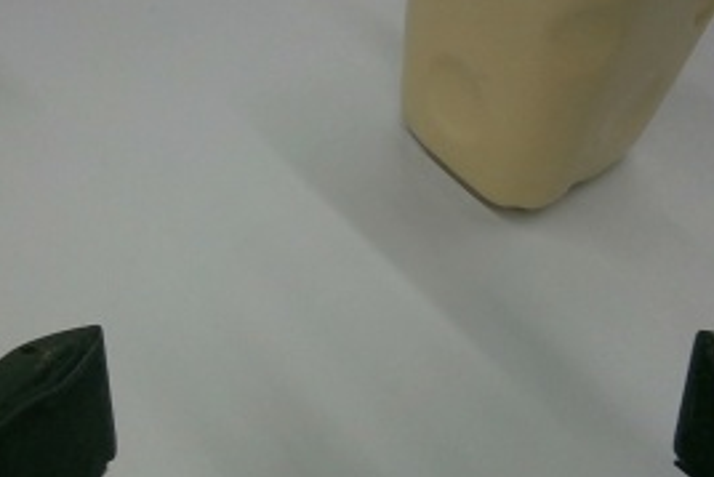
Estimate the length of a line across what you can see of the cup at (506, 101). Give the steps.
Real size ≈ 9.6 cm
Endpoints: (403, 101), (662, 101)
Size in pixels = 662 − 403 = 259 px
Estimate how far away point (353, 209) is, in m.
0.238
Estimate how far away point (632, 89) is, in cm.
19.0
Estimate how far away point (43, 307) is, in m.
0.217
